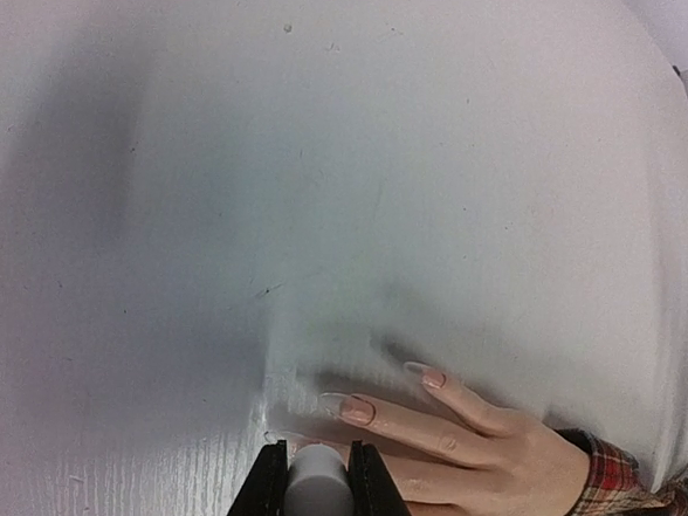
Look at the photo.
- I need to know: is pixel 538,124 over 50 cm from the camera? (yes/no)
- no
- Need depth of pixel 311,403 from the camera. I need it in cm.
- 15.4 cm
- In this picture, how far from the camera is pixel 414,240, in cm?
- 18.4 cm
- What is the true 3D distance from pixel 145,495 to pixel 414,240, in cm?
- 16.0 cm
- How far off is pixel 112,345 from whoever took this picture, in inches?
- 4.8 in
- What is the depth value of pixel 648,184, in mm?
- 346 mm
